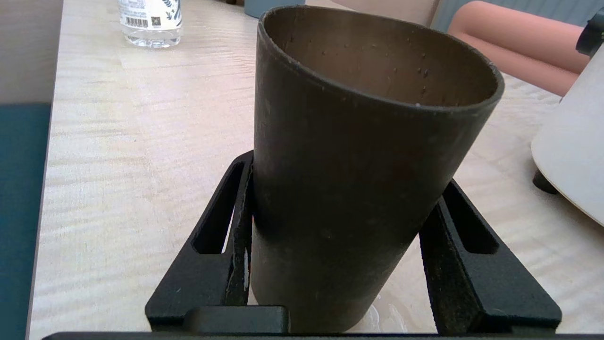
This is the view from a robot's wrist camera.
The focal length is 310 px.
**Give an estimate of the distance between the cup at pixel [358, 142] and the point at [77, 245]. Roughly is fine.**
0.15 metres

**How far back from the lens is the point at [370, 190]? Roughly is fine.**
0.06 metres

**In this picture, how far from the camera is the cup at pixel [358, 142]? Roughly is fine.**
0.06 metres

